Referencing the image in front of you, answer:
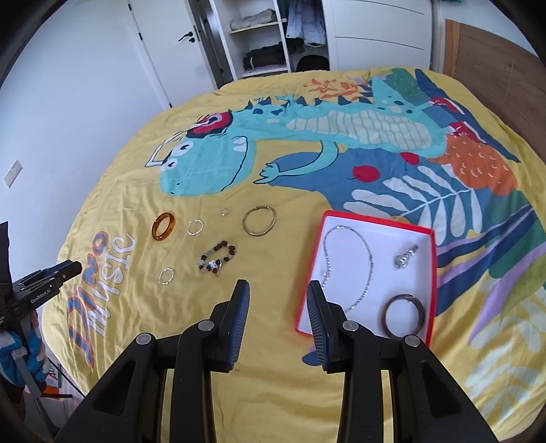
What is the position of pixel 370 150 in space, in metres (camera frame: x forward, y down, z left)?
(0.462, -0.203, -0.230)

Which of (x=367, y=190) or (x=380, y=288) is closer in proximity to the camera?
(x=380, y=288)

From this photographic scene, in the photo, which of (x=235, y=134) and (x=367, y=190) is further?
(x=235, y=134)

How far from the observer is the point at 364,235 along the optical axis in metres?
0.353

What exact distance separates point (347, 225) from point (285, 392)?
0.297 metres

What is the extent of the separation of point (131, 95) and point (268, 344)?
2425 millimetres

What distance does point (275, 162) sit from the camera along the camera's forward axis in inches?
19.52

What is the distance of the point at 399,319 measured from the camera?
26.6cm

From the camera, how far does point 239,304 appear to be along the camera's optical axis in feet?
0.297

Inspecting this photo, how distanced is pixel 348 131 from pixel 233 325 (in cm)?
57.8

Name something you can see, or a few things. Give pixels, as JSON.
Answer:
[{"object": "gold hoop", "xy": [259, 220]}, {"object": "dark bangle", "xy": [405, 315]}, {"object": "amber bangle", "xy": [164, 226]}, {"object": "wooden headboard", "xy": [495, 61]}, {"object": "silver chain", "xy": [371, 264]}, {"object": "beaded bracelet", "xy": [217, 261]}]

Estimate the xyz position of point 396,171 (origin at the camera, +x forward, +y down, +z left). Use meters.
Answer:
(0.408, -0.137, -0.268)

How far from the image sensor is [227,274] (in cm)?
37.0

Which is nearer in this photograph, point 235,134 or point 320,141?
point 320,141

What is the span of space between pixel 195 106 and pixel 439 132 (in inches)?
42.75

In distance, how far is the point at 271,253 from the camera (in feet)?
1.219

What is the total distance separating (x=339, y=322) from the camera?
0.259 ft

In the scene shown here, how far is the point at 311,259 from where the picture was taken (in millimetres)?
349
